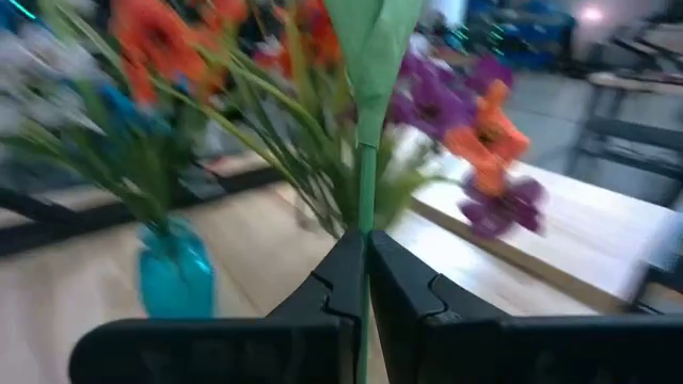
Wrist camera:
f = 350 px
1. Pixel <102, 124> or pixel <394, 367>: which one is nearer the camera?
Pixel <394, 367>
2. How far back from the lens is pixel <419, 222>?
59.3 centimeters
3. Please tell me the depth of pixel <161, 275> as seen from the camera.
31.1 centimeters
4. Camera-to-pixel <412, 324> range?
6.0 centimeters
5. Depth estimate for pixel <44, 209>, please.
47.5 centimeters
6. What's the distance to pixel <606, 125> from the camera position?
215.5 centimeters
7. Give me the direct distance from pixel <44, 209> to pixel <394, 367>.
58.3 centimeters
